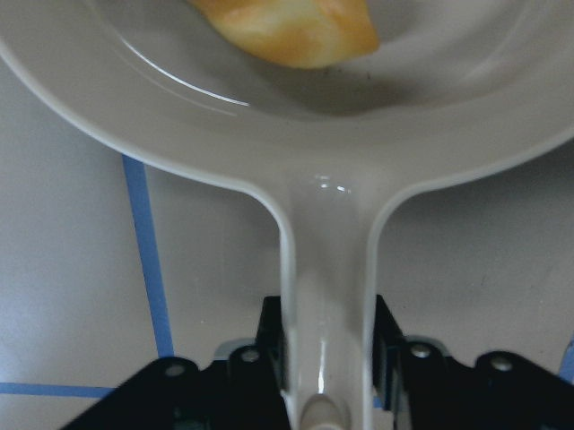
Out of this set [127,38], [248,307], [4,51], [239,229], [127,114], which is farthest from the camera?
[248,307]

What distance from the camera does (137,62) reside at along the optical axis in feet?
0.57

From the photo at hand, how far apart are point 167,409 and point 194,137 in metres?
0.10

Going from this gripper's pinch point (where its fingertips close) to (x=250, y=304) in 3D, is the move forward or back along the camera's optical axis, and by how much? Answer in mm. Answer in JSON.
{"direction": "forward", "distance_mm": 73}

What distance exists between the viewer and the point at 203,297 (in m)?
0.23

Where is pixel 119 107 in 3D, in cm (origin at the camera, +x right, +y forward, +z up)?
(-6.3, 15.1, 3.9)

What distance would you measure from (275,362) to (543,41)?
0.16m

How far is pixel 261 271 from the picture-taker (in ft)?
0.73

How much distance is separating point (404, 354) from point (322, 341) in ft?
0.15

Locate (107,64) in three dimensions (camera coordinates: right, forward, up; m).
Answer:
(-0.073, 0.164, 0.059)

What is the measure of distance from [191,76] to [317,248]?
9.2cm

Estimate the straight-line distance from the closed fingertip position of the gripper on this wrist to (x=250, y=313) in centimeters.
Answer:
8.6

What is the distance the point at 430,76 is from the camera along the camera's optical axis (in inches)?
6.91

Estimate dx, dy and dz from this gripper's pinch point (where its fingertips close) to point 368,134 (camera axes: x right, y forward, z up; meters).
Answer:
(0.020, 0.019, 0.072)

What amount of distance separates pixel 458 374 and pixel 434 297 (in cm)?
13.1

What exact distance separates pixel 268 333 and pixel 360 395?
4.8 centimetres

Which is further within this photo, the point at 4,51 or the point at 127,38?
the point at 127,38

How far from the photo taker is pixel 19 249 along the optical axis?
0.22 m

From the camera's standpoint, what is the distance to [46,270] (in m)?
0.23

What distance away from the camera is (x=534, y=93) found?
157 mm

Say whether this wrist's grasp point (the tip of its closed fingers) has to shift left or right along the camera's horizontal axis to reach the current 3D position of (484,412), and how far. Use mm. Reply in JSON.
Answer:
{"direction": "right", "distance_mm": 34}

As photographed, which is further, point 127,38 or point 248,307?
point 248,307

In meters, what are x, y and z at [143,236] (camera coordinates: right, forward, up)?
(-0.078, 0.217, -0.012)

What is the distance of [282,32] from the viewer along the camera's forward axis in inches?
6.37

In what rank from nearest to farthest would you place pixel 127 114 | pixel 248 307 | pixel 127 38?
pixel 127 114
pixel 127 38
pixel 248 307

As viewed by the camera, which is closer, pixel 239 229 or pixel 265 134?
pixel 265 134

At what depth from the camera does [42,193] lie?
0.683 feet
